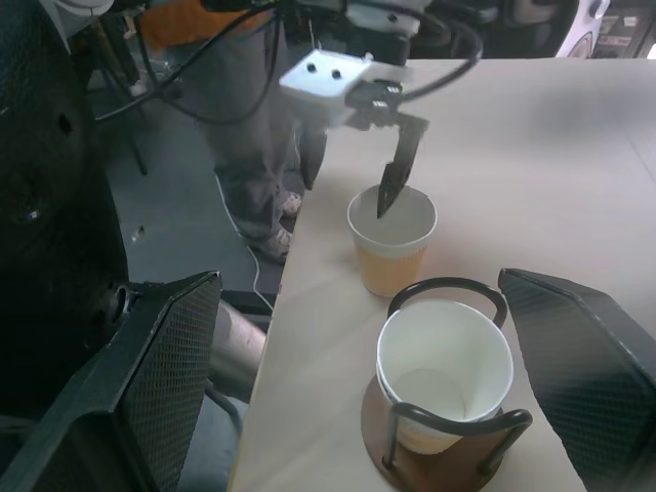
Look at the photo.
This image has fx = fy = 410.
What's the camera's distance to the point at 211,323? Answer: ~0.097 m
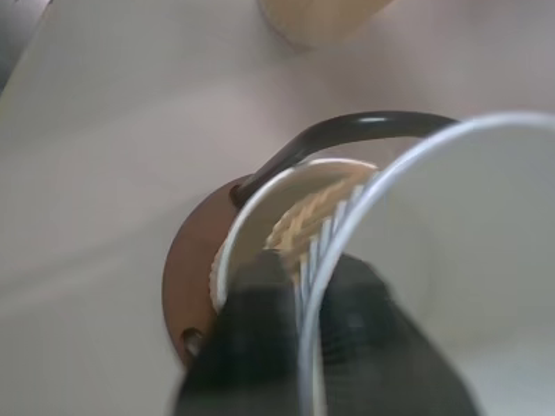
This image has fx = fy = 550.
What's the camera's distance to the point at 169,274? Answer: ~0.242 m
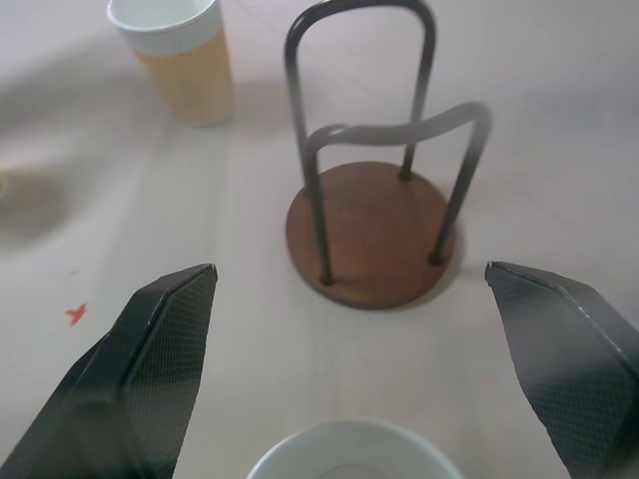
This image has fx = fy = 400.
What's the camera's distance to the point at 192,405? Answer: ~0.079 m
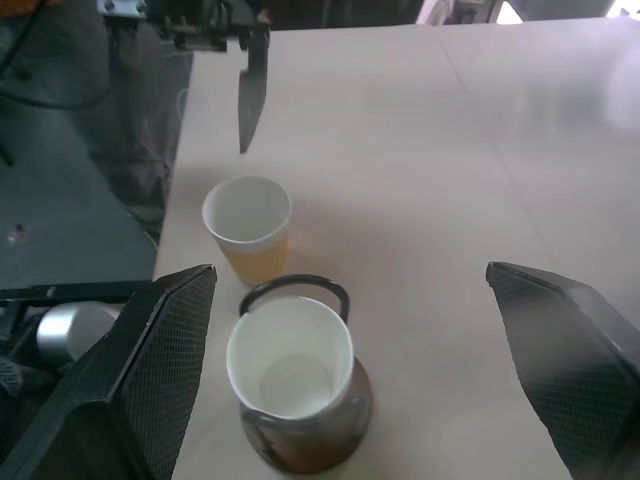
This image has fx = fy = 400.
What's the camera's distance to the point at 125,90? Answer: ~0.251 m
